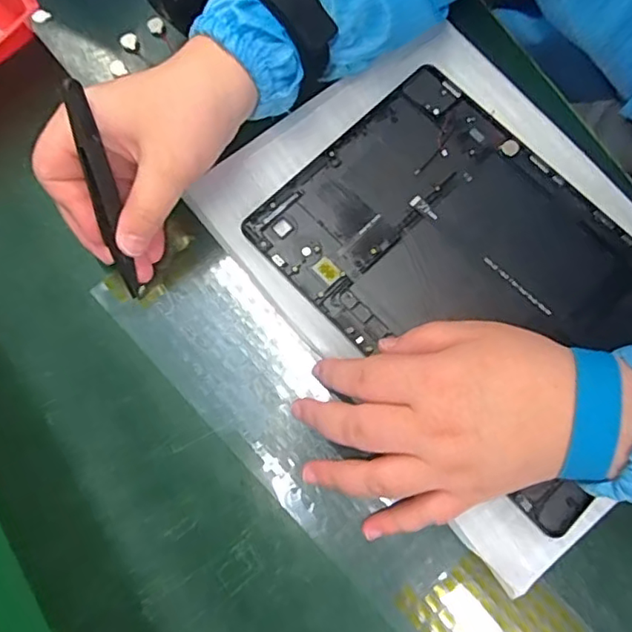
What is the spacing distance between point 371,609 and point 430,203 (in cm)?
22.1

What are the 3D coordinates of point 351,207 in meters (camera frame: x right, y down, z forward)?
(0.022, -0.063, 0.336)

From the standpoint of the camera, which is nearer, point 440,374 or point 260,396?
point 440,374

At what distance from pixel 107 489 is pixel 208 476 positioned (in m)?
0.05

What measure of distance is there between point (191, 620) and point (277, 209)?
22.0 centimetres

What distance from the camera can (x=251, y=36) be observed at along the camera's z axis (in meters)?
0.29

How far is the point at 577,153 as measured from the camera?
13.08 inches

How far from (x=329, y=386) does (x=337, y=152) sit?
0.14m

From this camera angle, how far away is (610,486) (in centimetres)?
24.6

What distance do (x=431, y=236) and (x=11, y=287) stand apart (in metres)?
0.24

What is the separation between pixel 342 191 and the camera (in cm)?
33.8

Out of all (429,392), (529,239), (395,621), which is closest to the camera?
(429,392)

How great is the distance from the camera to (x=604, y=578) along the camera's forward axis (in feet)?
0.92

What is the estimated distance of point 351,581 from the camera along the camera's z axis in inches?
11.47

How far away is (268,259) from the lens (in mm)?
329

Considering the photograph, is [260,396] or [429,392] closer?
[429,392]

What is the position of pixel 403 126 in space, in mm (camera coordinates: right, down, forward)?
(54, -115, 345)

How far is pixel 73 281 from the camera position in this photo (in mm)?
339

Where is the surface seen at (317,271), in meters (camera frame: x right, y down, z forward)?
(0.002, -0.025, 0.326)

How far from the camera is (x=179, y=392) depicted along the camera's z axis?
32.1 cm

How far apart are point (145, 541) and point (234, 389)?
0.09 meters

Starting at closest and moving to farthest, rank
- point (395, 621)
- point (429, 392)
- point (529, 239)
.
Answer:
point (429, 392) < point (395, 621) < point (529, 239)
